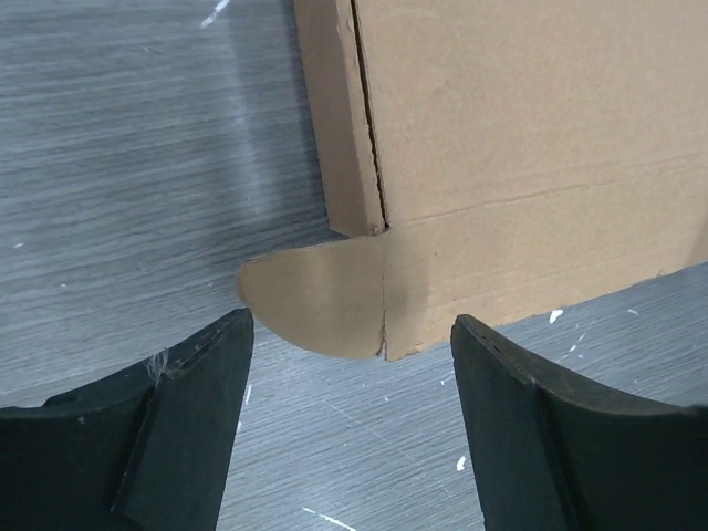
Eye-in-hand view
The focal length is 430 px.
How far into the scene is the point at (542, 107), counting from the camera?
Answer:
about 164 mm
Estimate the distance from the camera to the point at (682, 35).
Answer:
about 179 mm
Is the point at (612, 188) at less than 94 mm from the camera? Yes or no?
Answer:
no
